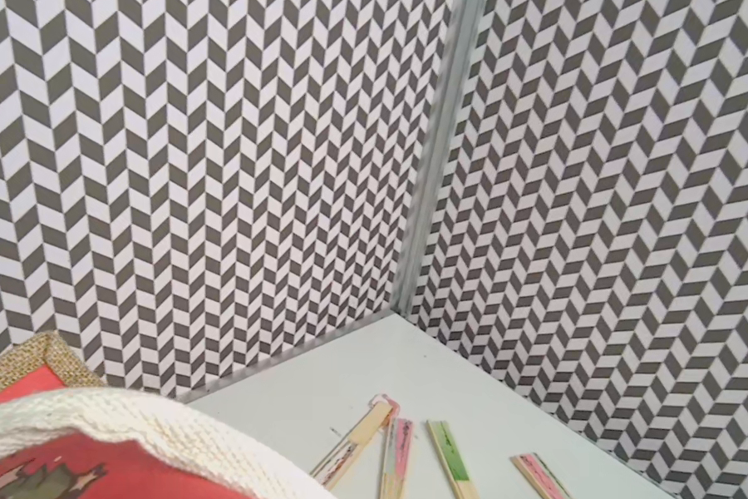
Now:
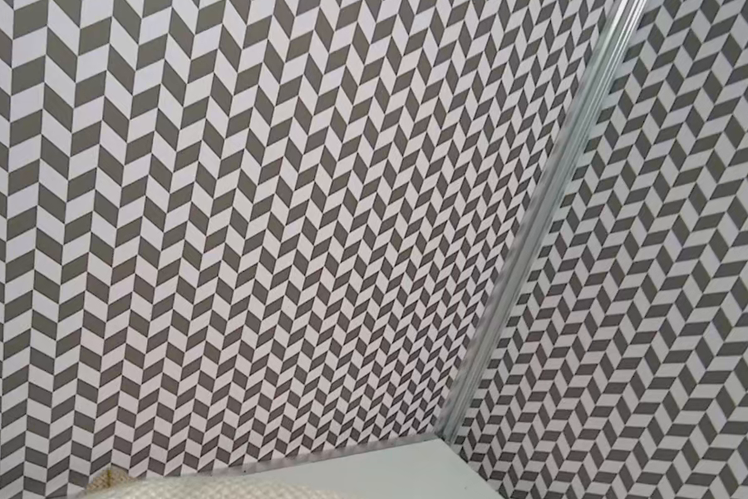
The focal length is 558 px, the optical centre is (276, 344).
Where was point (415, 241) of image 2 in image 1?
[334, 121]
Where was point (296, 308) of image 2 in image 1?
[224, 220]
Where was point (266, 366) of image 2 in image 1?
[207, 284]
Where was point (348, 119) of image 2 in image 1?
[233, 4]
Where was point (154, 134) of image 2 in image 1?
[22, 70]
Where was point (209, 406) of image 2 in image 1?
[158, 336]
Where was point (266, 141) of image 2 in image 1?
[149, 50]
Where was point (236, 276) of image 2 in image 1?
[153, 202]
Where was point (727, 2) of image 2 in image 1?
out of view
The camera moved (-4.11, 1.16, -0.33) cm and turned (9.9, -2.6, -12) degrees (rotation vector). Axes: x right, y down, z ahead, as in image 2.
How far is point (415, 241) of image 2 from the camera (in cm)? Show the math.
In image 1: (334, 121)
Lens distortion: small, but non-square pixels can throw off triangulation
Estimated depth ≈ 80.1 cm
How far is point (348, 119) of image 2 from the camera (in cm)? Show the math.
In image 1: (233, 4)
Lens distortion: small, but non-square pixels can throw off triangulation
Estimated depth ≈ 64.2 cm
